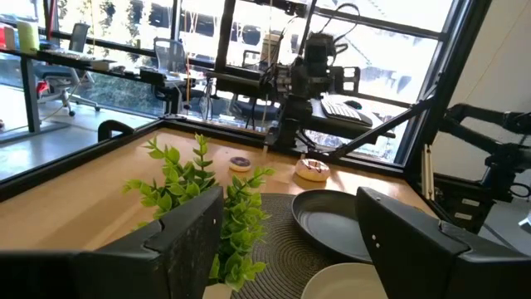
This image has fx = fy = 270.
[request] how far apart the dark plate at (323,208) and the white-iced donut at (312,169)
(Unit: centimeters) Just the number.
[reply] 13.7
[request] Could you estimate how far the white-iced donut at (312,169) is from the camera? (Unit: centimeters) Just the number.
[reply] 61.6
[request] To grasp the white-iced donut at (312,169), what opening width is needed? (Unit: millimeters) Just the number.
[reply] 81
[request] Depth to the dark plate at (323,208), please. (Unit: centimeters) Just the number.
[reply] 49.3
